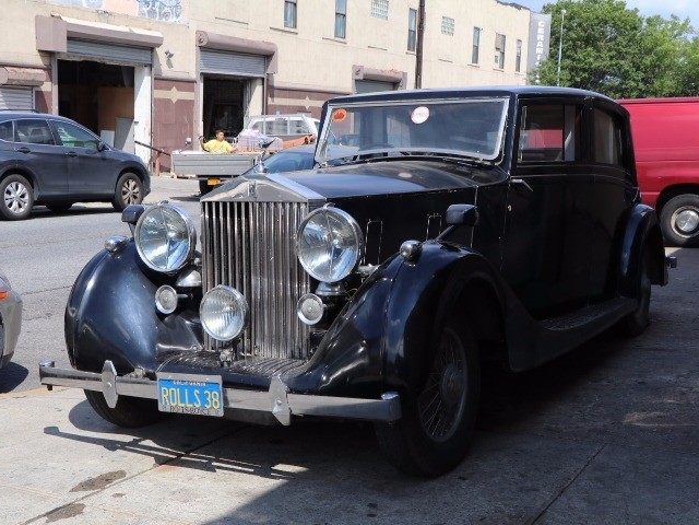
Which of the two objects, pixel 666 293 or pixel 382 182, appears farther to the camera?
pixel 666 293

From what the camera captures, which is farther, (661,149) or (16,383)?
(661,149)

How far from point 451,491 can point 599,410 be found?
1.65 m

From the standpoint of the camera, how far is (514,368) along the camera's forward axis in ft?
16.1

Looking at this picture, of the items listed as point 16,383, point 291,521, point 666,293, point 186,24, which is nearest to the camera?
point 291,521

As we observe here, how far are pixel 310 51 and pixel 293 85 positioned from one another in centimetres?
157

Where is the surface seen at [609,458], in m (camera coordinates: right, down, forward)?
(1.31, 0.99, 4.62)

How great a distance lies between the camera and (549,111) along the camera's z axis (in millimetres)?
6178

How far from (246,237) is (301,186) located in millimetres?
388

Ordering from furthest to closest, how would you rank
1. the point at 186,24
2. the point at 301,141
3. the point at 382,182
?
the point at 186,24 → the point at 301,141 → the point at 382,182

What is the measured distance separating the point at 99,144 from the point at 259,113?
15036 mm

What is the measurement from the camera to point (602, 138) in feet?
22.7

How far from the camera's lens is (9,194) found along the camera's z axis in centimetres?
1568

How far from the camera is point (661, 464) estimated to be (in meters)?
4.54

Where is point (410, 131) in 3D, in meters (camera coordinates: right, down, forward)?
(0.39, -0.84, 5.91)

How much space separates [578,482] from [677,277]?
7.33 meters

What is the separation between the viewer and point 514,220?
18.7 ft

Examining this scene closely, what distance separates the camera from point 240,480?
4407 millimetres

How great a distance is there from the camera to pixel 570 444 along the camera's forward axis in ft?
16.0

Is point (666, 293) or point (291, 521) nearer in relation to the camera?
point (291, 521)

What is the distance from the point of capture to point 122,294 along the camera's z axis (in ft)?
16.0

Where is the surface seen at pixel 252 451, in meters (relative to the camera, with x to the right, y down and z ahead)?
(-0.51, 0.99, 4.82)

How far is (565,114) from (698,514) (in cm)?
320
